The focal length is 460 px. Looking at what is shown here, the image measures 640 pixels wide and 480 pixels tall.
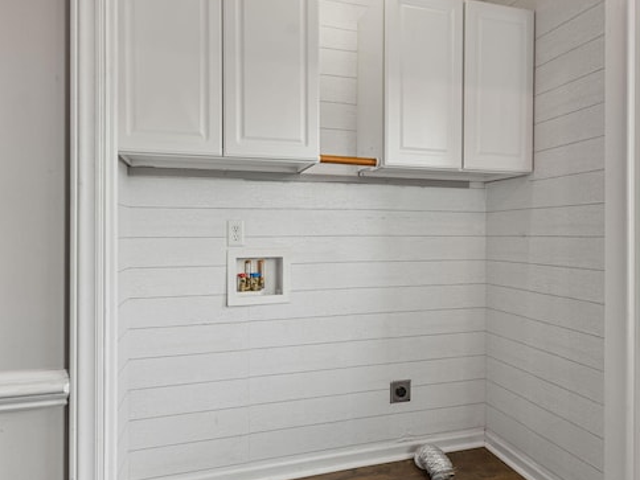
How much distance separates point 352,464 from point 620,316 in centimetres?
142

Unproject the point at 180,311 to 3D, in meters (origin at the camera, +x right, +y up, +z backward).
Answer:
(-0.63, -0.32, -2.05)

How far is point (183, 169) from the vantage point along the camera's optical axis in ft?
6.65

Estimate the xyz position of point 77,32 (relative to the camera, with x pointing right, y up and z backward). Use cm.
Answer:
(-56, 48, -104)

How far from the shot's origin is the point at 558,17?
2034 millimetres

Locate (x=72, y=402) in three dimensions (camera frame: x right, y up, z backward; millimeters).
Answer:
(-583, -381, -1079)

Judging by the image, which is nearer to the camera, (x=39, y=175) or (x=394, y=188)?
(x=39, y=175)

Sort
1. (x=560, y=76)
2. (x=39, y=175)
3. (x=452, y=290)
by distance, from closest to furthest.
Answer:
(x=39, y=175), (x=560, y=76), (x=452, y=290)

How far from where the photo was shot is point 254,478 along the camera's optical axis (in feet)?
7.14

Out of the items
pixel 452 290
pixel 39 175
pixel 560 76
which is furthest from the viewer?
pixel 452 290

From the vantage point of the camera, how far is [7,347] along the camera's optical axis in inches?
41.1

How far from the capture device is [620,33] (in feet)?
5.13

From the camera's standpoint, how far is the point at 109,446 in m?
1.13

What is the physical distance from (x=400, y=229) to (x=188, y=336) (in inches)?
45.8

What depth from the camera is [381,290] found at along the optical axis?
7.73 ft

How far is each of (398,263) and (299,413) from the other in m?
0.89

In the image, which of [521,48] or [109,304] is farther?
[521,48]

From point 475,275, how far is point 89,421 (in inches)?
79.2

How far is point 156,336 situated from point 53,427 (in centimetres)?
95

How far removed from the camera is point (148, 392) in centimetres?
201

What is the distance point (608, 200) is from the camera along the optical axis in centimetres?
162

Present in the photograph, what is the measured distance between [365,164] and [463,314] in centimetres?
104

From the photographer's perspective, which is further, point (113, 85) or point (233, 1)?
point (233, 1)
